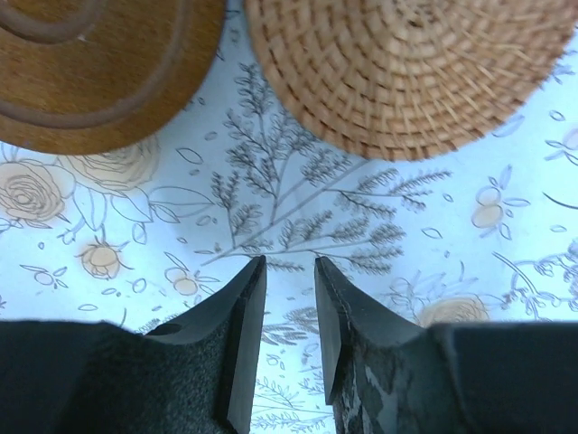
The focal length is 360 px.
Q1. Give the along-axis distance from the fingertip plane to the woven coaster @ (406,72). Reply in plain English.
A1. Projected onto the approach axis, the distance from the fingertips to the woven coaster @ (406,72) comes to 3.0 centimetres.

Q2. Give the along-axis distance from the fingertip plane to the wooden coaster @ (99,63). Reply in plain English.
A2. Projected onto the approach axis, the distance from the fingertips to the wooden coaster @ (99,63) comes to 2.5 centimetres.

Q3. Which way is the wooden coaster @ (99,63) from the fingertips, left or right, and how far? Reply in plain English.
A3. The lateral shift required before the jaws line up with the wooden coaster @ (99,63) is 5.9 centimetres left.

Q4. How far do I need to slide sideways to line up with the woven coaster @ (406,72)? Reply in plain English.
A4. The arm's lateral step to align the jaws with the woven coaster @ (406,72) is 3.8 centimetres right.

